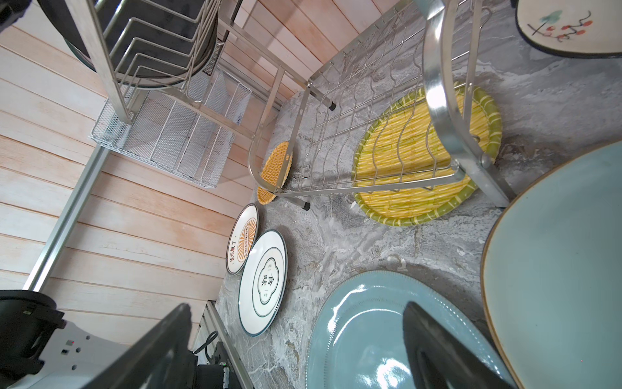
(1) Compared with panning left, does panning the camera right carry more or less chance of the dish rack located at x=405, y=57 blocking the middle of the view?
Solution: more
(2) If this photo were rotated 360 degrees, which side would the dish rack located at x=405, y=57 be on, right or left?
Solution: right
